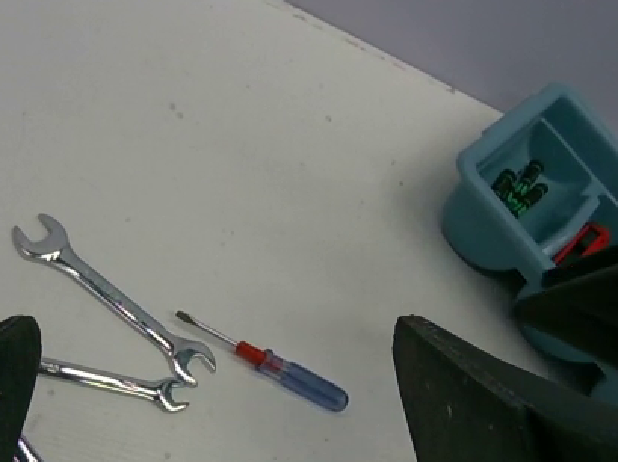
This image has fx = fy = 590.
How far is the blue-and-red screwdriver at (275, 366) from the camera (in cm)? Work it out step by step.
Physical size: about 15.9 cm
Edges: (175, 313), (346, 404)
Size in pixels = sqrt((346 - 175)^2 + (404 - 313)^2) = 194 px
Depth = focal length * physical size / size in pixels = 590 * 15.9 / 194 = 48.4 cm
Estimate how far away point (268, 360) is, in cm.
46.7
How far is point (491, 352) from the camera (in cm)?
59.3
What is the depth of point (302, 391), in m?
0.47
